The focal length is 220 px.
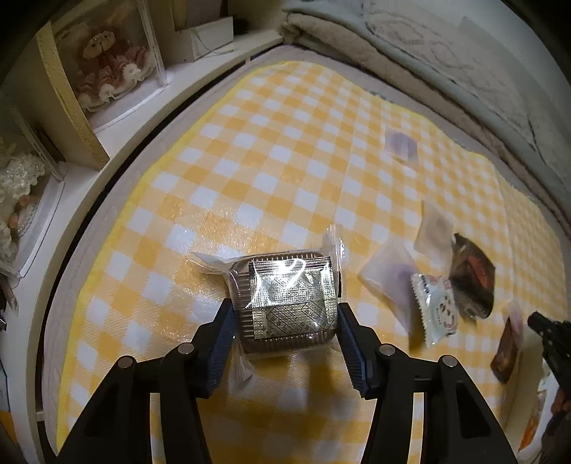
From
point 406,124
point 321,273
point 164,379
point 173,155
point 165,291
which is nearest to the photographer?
point 164,379

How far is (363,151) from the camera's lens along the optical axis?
0.21 meters

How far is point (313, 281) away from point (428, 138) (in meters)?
0.31

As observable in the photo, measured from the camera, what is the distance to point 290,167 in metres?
0.18

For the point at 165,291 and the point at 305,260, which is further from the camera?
the point at 165,291

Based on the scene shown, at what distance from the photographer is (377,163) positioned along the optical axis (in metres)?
0.20

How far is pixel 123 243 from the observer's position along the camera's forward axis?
0.468 feet

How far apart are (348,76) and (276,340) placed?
0.46 m

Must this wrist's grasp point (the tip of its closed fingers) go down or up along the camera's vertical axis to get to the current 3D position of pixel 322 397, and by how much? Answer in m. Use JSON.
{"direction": "down", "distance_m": 0.067}

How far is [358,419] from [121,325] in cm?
18.2

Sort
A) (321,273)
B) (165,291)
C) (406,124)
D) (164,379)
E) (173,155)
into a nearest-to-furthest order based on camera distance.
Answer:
(164,379) → (321,273) → (165,291) → (173,155) → (406,124)

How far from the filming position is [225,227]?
0.15 metres

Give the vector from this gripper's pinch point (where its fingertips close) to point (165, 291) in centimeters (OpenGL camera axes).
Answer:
(-8.0, 0.4, -0.4)

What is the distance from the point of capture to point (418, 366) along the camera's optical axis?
0.198ft

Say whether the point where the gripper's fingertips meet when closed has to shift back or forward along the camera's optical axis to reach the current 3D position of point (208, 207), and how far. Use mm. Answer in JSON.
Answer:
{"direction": "forward", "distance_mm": 29}

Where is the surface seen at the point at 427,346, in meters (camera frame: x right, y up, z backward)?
(0.111, -0.078, -0.135)

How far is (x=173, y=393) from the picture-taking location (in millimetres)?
48

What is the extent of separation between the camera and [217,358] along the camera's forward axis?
0.07 meters

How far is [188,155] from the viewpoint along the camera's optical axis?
0.18 meters

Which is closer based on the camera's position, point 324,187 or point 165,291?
point 165,291

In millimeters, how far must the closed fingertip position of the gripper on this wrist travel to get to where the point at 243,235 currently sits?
56

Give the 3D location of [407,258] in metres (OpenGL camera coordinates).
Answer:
(0.102, -0.010, -0.167)

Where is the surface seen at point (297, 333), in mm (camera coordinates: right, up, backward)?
(6, -41, -99)

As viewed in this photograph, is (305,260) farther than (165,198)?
No

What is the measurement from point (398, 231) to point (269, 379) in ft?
0.51

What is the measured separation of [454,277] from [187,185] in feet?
0.84

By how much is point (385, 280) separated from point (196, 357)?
0.14 metres
